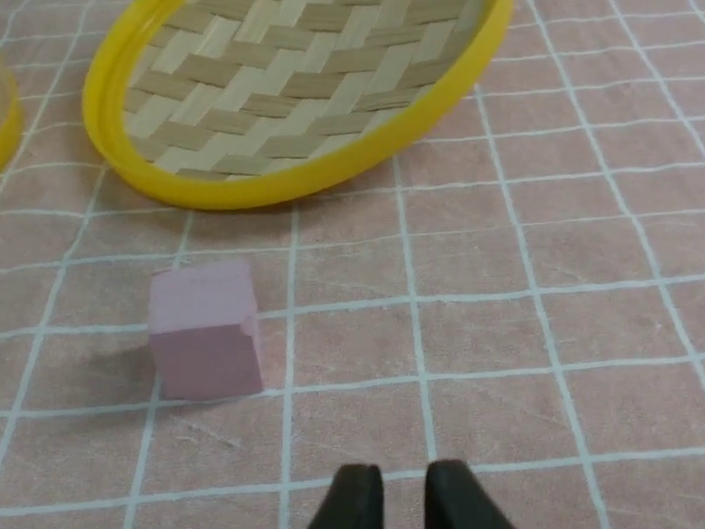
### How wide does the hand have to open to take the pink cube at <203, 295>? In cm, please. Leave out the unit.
3.5

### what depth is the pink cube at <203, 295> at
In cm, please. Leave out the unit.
27.1

